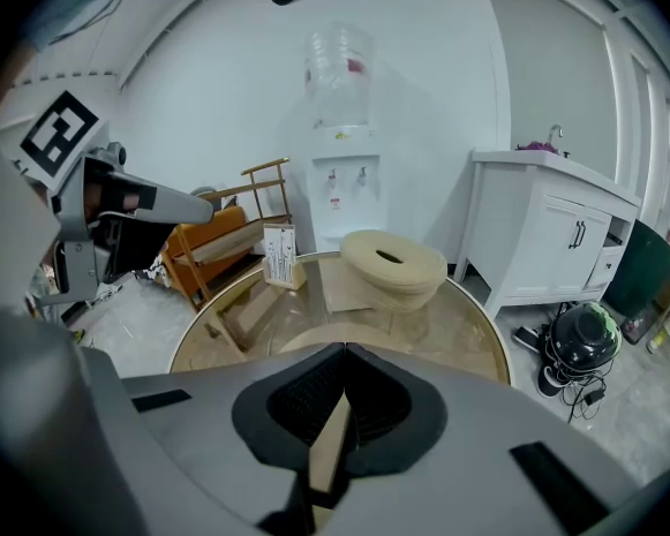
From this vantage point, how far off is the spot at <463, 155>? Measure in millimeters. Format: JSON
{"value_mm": 678}
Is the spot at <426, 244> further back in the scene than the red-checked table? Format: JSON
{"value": null}
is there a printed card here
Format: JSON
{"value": true}
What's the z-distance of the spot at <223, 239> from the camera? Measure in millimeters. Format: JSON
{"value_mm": 816}
